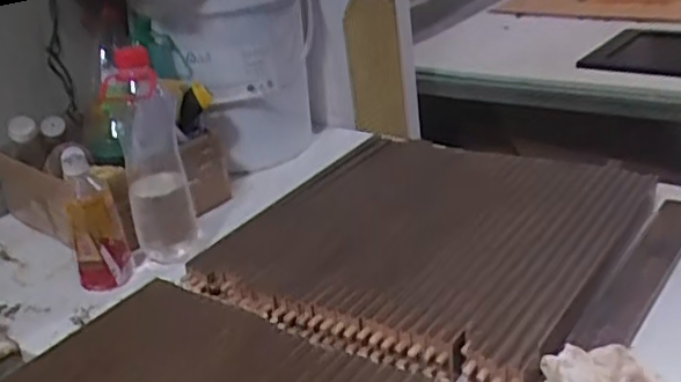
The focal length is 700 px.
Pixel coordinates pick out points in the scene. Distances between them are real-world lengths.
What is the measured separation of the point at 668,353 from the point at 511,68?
6.282ft

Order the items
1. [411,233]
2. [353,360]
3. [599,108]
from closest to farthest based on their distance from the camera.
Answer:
[353,360] → [411,233] → [599,108]

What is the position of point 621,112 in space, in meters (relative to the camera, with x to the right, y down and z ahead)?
(0.655, -0.182, 1.634)

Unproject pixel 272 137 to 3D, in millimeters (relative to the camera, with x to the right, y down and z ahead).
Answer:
(-127, -101, 1316)

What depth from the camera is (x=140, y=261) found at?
1002 mm

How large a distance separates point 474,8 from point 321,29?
4.611 ft

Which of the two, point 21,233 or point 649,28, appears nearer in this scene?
point 21,233

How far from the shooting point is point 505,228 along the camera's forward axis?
913 mm

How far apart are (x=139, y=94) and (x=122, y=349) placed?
36.4 cm

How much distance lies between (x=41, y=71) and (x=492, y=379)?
88.6cm

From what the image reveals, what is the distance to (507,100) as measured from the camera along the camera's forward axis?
5.820ft

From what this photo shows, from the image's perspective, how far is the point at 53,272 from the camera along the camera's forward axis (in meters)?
1.011

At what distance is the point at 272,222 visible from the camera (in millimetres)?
887

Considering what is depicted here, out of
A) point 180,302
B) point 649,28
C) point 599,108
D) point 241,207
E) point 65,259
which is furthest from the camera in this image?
point 649,28

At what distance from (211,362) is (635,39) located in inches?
70.21

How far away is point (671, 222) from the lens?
3.104ft

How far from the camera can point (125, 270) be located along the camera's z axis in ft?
3.176

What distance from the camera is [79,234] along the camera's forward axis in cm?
93.7

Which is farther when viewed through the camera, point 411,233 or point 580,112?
point 580,112

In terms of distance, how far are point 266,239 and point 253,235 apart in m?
0.018

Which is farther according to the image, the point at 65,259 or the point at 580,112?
the point at 580,112

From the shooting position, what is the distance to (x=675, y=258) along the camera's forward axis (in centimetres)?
86.8

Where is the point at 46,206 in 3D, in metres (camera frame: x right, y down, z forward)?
(-0.452, 0.024, 1.078)
